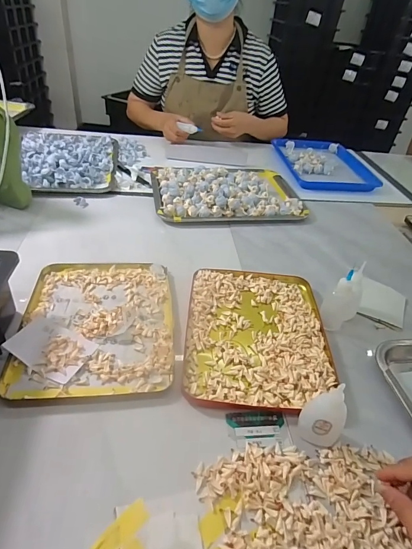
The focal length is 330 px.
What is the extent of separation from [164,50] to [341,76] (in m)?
1.43

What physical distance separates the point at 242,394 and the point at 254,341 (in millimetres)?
91

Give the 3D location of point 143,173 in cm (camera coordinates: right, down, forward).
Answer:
(-16.1, -26.1, 85.6)

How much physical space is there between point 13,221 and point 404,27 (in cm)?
235.8

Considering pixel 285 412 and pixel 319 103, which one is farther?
pixel 319 103

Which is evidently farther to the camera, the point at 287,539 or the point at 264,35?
the point at 264,35

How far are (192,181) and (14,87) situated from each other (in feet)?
5.09

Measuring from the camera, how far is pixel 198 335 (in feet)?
1.53

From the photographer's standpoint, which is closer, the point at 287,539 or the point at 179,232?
the point at 287,539

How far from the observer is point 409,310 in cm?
56.3

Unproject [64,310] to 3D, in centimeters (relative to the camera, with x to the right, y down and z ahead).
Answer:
(-20.6, 5.3, 48.6)

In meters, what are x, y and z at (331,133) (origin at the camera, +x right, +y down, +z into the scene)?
(0.838, -0.944, 2.224)

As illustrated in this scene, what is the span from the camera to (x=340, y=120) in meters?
2.19

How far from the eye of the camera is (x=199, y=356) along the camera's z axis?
0.44m

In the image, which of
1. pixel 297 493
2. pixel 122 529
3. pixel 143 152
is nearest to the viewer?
pixel 122 529

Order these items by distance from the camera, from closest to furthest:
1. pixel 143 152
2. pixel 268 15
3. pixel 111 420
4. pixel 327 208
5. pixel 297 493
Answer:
1. pixel 297 493
2. pixel 111 420
3. pixel 327 208
4. pixel 143 152
5. pixel 268 15

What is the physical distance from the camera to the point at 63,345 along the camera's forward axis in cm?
42.7

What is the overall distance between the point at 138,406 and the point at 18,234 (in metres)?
0.43

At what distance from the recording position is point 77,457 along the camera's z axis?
0.34 metres

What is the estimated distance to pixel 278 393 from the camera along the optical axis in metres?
0.41

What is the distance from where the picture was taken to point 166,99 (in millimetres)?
1059

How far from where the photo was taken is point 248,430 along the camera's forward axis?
0.38 m

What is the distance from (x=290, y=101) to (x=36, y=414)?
2.25 m
